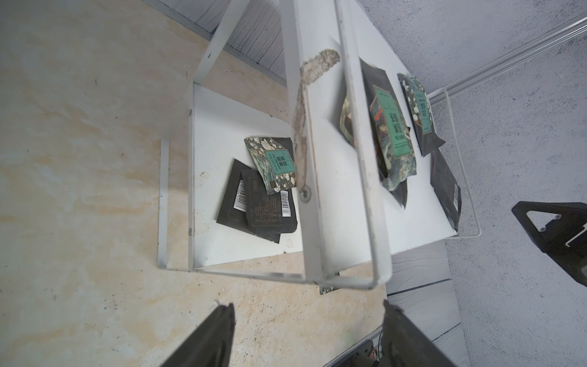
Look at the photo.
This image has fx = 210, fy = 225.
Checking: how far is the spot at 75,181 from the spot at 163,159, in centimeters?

10.7 centimeters

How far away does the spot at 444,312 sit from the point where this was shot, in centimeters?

68.1 centimeters

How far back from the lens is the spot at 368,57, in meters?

0.160 meters

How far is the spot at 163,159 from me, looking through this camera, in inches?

13.6 inches

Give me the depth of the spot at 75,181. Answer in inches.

10.7 inches

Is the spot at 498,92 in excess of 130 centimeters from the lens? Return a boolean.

false

